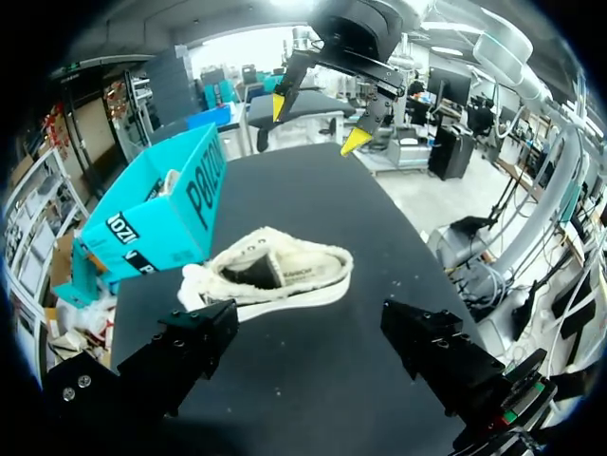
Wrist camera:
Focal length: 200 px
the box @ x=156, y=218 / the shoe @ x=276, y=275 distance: 214 millimeters
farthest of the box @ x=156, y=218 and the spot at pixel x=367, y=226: The spot at pixel x=367, y=226
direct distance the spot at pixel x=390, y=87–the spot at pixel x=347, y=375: 334 millimeters
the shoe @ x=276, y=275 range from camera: 241 millimeters
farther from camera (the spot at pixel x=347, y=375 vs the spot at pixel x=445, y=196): The spot at pixel x=445, y=196
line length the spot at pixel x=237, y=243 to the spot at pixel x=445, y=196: 2022 millimeters
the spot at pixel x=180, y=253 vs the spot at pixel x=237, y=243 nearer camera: The spot at pixel x=237, y=243
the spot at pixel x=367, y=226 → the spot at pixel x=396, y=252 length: 79 millimeters
